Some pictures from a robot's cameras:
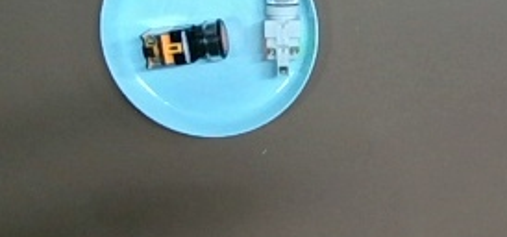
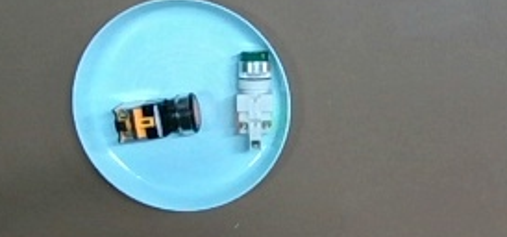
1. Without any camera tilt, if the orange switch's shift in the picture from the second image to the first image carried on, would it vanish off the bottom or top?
top
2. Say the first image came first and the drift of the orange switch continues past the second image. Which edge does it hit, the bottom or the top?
the bottom
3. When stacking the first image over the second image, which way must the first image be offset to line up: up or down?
down
